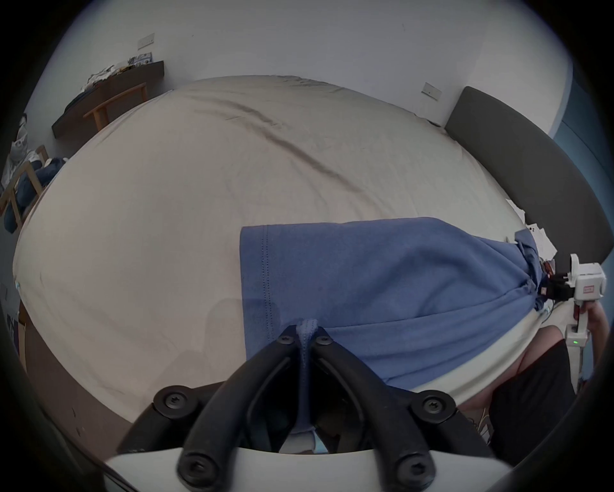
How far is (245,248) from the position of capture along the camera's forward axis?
14.5 cm

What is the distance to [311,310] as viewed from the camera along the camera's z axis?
0.133 metres

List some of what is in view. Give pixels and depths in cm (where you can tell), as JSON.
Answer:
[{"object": "shirt", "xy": [381, 285], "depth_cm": 14.8}, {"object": "dark shelf", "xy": [106, 94]}]

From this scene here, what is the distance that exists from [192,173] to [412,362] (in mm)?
301

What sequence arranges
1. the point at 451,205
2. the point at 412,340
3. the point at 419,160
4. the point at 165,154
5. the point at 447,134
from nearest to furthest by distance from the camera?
1. the point at 412,340
2. the point at 165,154
3. the point at 451,205
4. the point at 419,160
5. the point at 447,134

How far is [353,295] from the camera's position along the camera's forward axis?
0.465ft

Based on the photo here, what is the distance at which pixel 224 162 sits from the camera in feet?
0.635

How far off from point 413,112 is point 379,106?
628mm

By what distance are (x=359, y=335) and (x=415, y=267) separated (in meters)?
0.090

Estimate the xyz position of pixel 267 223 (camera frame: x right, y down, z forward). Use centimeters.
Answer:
(-3.5, -2.1, 15.4)

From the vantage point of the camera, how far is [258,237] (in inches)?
5.86

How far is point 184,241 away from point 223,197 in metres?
0.058

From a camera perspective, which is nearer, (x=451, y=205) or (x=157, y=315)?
(x=157, y=315)

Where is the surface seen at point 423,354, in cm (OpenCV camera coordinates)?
(10.8, 9.9, 12.7)

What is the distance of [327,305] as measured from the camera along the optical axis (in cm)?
13.6

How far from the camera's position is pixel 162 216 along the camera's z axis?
13.8cm

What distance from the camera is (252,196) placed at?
168 mm

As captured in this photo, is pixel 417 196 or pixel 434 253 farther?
pixel 417 196
